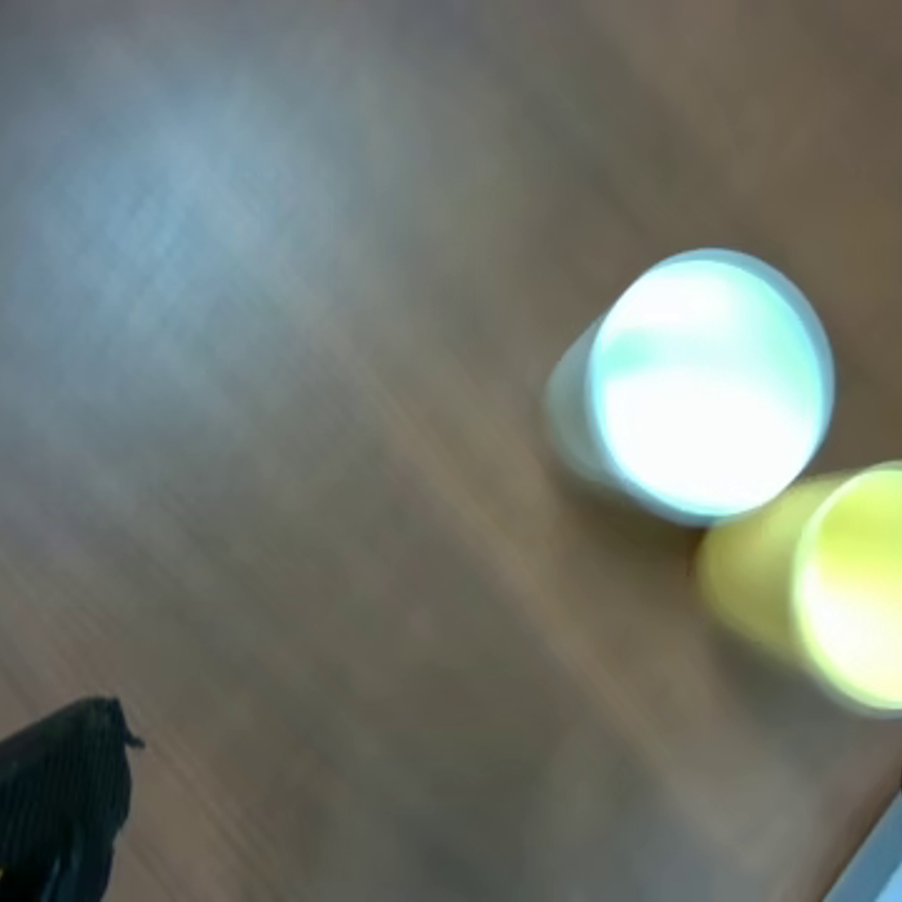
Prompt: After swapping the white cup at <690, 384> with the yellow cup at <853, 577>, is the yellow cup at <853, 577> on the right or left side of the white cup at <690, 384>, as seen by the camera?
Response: Left.

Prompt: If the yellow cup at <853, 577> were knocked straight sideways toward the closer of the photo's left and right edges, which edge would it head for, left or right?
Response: Right.

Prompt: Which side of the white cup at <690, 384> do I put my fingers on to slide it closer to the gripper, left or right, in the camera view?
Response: Right.

